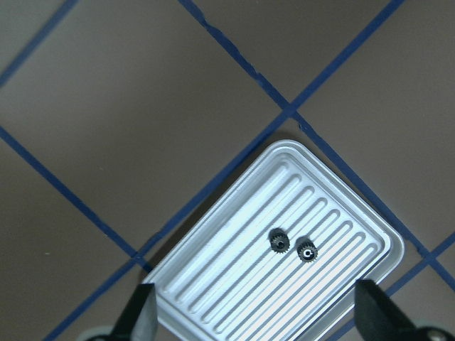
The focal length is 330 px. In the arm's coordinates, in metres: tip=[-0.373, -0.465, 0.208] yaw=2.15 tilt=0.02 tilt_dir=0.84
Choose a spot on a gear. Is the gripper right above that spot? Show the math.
Gear: at (307, 251)
Where the gripper would land: (240, 200)
Gap right in the image ≈ 0.074 m
Gap up in the image ≈ -0.062 m
Image right, in the arm's axes = (cos(yaw), sin(yaw)) = (cos(2.15), sin(2.15)) = (-0.547, 0.837)
Image up, in the arm's axes = (-sin(yaw), cos(yaw)) = (-0.837, -0.547)
Move = gap right × image right + gap up × image up = 0.074 × (-0.547, 0.837) + (-0.062) × (-0.837, -0.547) = (0.011, 0.096) m
Goal = tip + move = (-0.373, -0.465) + (0.011, 0.096) = (-0.362, -0.369) m
Distance to move = √(0.011² + 0.096²) = 0.097 m
Lined up (within 0.02 m)? 0.097 ≥ 0.02, so no
